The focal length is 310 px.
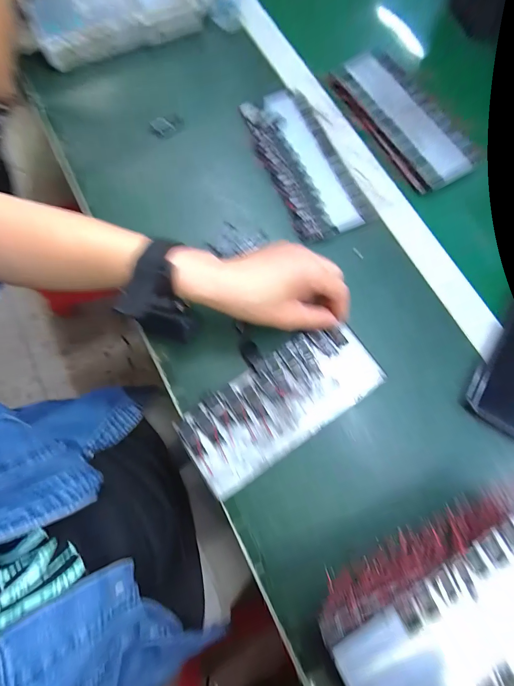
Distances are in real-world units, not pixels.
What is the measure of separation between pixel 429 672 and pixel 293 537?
0.12 metres

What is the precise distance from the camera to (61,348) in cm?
108.6

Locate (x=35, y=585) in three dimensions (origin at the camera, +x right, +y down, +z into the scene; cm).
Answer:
(-12.5, 13.7, 17.7)

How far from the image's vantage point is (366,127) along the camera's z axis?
15.29 inches

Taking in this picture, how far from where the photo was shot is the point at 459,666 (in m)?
0.21

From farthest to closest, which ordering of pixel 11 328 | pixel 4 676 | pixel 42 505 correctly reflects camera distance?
pixel 11 328 → pixel 42 505 → pixel 4 676

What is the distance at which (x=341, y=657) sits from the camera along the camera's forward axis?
0.21 meters

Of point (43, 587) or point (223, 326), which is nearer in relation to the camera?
point (43, 587)

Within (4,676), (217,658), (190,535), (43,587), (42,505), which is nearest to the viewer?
(4,676)

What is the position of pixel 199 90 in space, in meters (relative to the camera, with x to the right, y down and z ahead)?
(-0.074, -0.325, 0.403)

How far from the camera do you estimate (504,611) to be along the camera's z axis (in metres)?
0.22

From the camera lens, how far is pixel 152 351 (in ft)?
1.05

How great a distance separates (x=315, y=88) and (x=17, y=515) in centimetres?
56.7

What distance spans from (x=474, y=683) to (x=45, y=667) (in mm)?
270

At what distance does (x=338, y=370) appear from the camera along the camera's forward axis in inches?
12.49

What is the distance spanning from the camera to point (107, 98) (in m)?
0.41

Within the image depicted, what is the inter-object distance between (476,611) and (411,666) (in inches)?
2.33

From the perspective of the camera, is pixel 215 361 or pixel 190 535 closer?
pixel 215 361

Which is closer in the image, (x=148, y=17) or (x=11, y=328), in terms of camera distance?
(x=148, y=17)

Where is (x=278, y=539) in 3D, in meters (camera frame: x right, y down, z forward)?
(0.019, 0.176, 0.282)

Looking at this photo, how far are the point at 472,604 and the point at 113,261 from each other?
1.225ft

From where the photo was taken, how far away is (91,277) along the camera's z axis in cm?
27.4

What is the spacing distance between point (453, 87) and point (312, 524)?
0.54 meters
